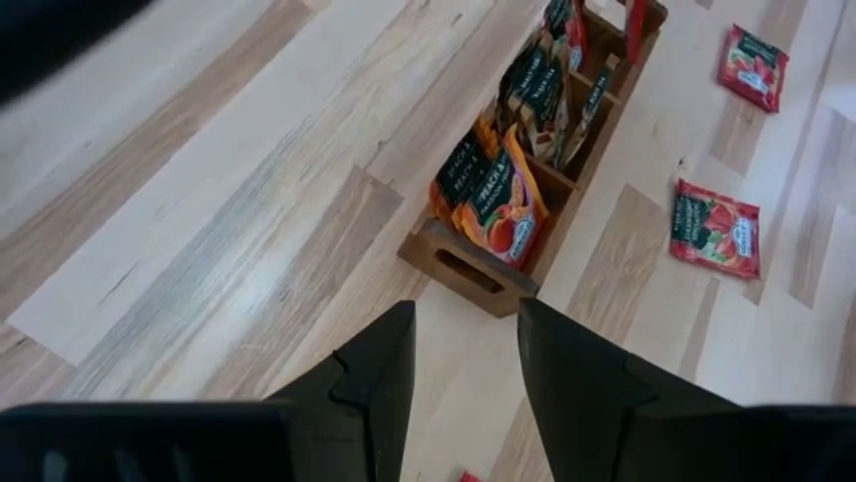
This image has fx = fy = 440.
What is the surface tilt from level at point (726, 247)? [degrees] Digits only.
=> 7
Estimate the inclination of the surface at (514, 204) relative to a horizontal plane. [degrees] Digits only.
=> 42
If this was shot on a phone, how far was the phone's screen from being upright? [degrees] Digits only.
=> 69
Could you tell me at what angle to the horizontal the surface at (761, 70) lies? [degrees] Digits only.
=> 3
